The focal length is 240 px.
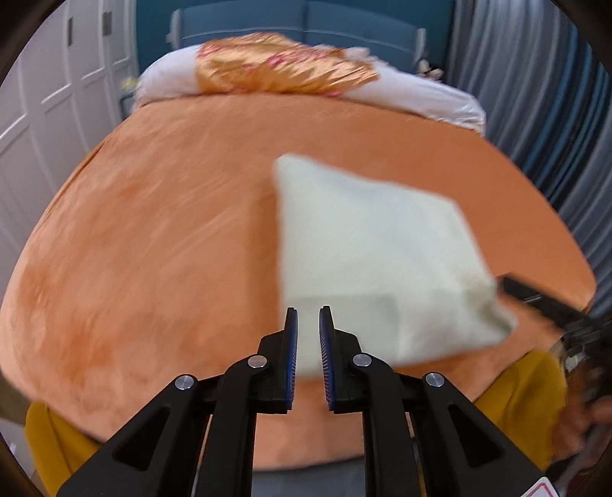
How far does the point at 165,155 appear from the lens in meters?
0.41

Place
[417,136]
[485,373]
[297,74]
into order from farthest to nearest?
[297,74] → [417,136] → [485,373]

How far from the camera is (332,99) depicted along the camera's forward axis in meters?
0.75

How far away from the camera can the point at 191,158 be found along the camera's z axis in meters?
0.41

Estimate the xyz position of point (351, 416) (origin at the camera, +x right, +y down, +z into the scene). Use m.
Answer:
(0.039, 0.143, 0.176)

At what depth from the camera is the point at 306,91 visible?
0.76 meters

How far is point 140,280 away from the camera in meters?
0.23

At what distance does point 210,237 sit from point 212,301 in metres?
0.09

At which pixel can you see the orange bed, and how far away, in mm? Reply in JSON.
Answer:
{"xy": [153, 237], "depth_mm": 274}

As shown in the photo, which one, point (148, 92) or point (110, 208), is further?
point (148, 92)

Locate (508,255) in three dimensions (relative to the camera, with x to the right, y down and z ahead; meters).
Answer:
(0.374, -0.006, 0.324)

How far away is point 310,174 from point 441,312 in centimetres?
21.4

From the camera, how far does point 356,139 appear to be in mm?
510

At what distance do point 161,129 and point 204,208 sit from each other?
0.46m

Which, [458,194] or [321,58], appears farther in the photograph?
[321,58]

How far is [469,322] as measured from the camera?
177 millimetres

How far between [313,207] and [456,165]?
531 millimetres

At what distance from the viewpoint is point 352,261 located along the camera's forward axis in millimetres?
202
